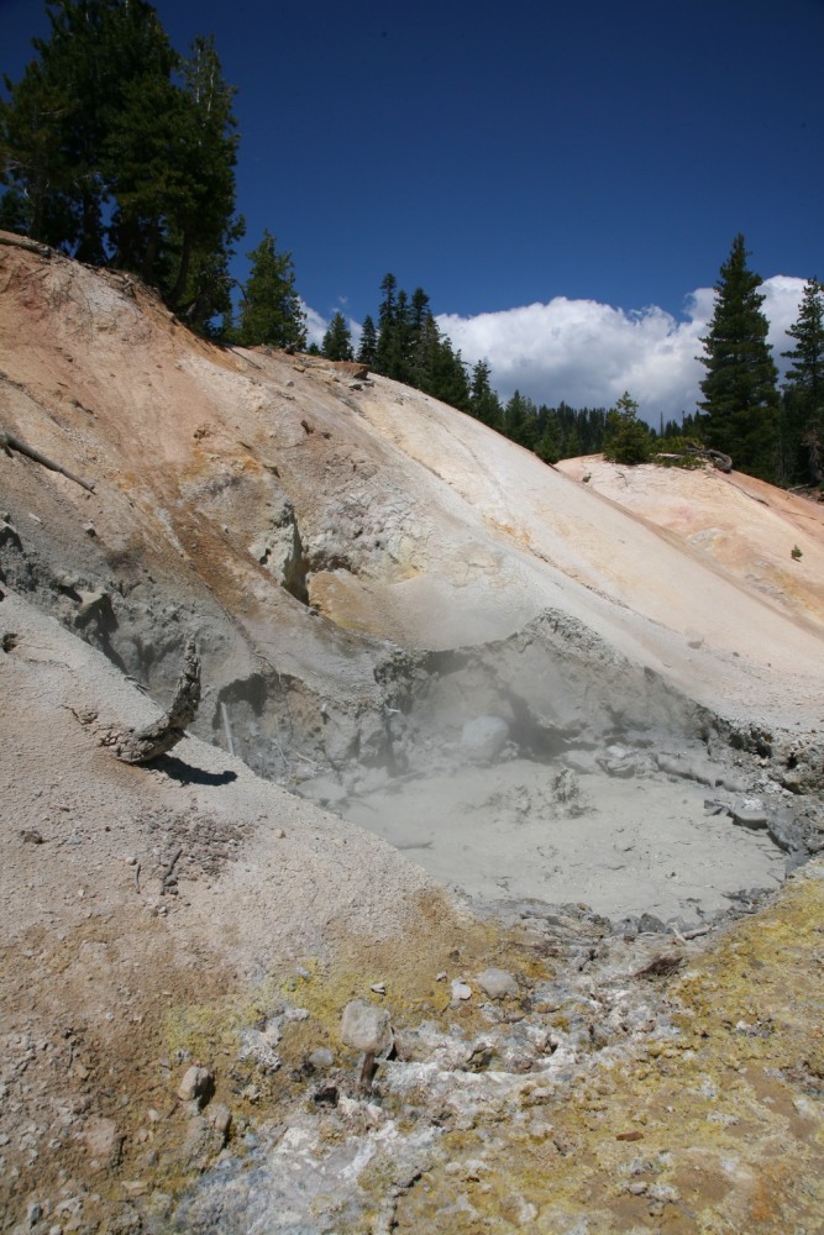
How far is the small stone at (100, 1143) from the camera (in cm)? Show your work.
Edges: (103, 1119), (102, 1169)
Actual size ≈ 31.9 cm
Size in pixels = √((103 - 102)² + (1169 - 1119)²) = 50 px
Focal length ≈ 710 px
Distance = focal length × actual size / size in pixels = 710 × 31.9 / 50 = 453.0 cm
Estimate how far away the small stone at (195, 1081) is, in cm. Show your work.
Edges: (179, 1084), (212, 1084)
Actual size ≈ 23.9 cm
Size in pixels = 212 - 179 = 33 px
Distance = focal length × actual size / size in pixels = 710 × 23.9 / 33 = 514.2 cm
